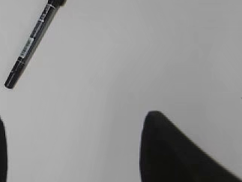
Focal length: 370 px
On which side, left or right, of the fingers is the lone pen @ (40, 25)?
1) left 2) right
1)
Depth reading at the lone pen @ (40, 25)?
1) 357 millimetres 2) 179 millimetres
1)
